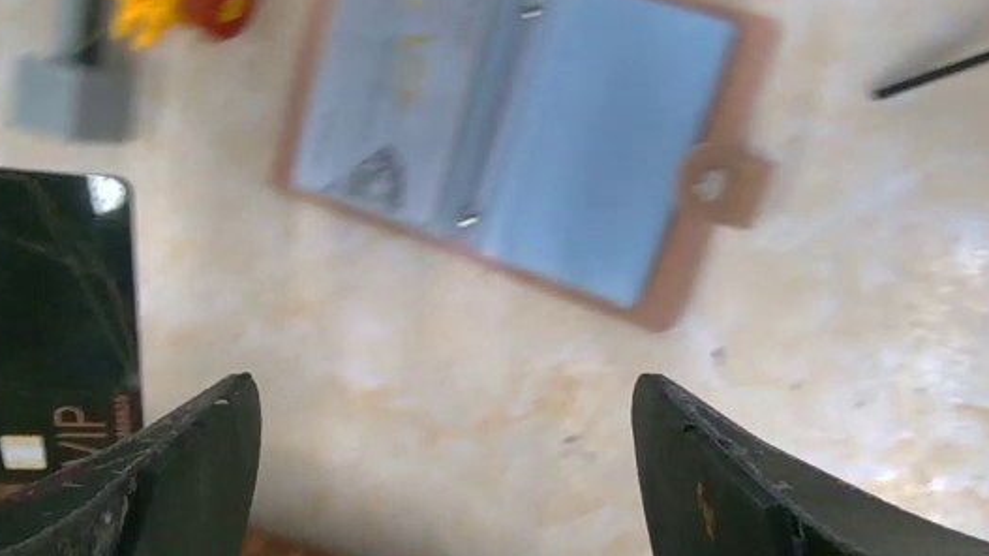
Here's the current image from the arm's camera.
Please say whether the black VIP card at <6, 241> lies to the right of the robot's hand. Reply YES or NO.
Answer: NO
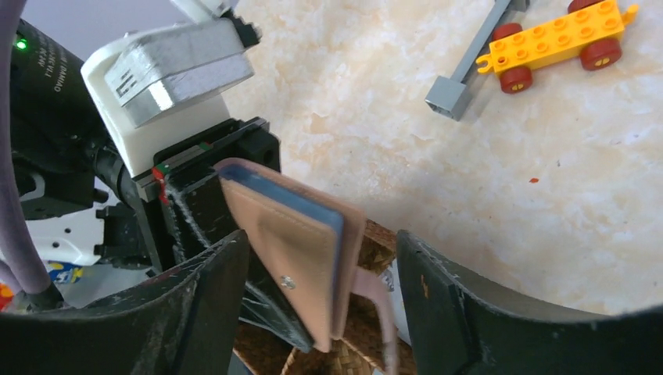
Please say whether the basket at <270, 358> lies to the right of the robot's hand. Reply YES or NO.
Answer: NO
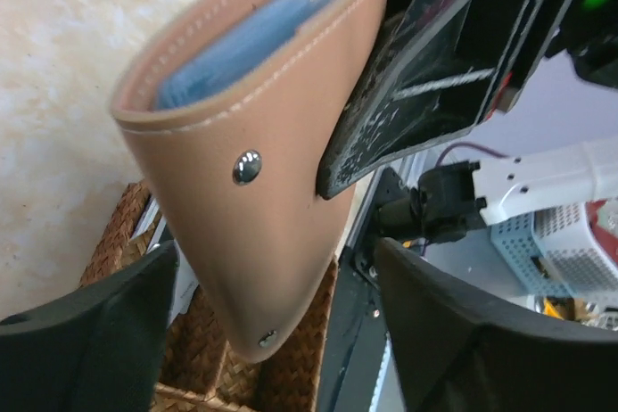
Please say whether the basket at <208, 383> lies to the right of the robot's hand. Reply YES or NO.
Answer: NO
